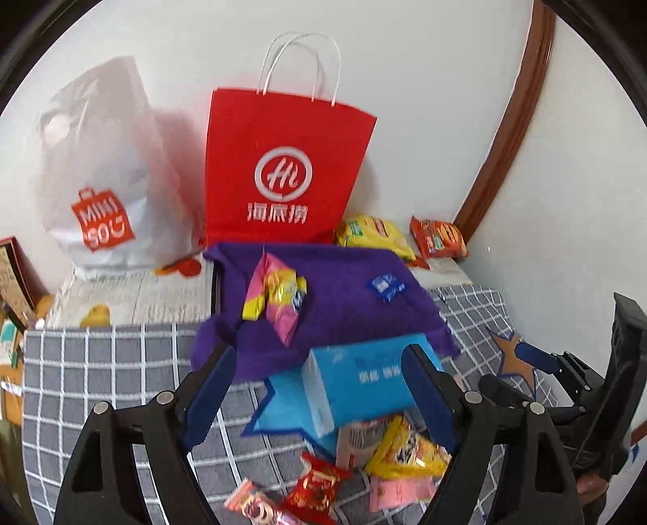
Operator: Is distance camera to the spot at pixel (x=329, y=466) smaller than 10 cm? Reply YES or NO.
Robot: NO
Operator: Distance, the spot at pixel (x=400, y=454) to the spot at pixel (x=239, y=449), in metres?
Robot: roughly 0.156 m
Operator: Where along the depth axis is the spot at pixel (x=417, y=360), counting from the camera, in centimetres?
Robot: About 9.4 cm.
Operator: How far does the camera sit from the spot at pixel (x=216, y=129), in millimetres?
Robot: Around 254 mm.
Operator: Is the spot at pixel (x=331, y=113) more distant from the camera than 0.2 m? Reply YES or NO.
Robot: YES
